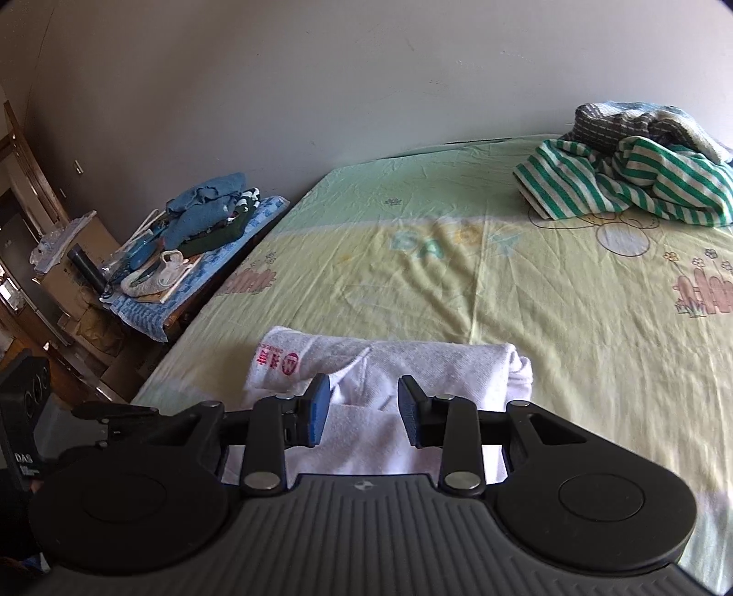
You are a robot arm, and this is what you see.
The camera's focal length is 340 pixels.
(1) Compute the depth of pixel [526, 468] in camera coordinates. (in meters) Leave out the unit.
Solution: 0.055
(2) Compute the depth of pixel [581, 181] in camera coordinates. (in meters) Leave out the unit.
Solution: 0.325
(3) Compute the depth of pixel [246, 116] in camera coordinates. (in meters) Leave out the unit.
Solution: 0.745
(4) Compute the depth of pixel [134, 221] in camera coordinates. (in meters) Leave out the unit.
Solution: 1.354
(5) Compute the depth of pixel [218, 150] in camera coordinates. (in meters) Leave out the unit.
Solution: 0.861
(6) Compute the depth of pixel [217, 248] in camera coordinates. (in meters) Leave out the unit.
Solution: 0.703
